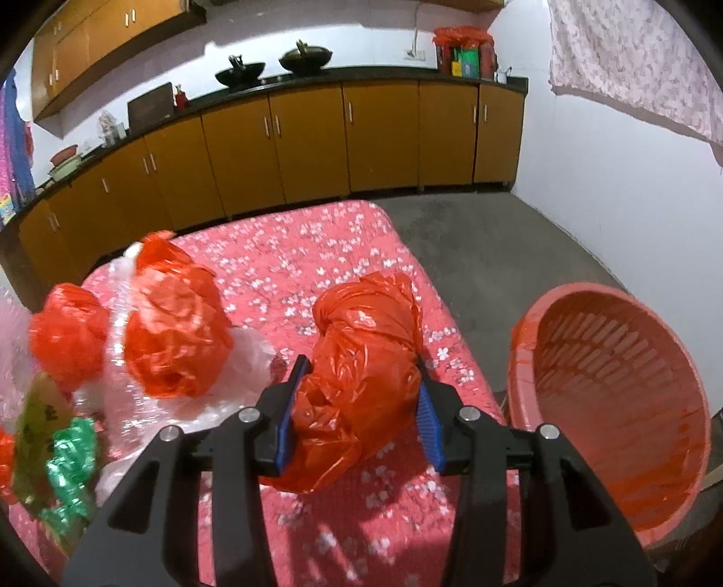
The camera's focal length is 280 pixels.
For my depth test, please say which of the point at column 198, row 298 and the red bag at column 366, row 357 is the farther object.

point at column 198, row 298

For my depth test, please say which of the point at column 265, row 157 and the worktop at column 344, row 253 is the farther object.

point at column 265, row 157

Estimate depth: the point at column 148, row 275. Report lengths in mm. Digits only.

112

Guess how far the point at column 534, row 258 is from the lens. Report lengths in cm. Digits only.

110.5

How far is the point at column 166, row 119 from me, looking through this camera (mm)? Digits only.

993

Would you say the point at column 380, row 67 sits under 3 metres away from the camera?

Yes.

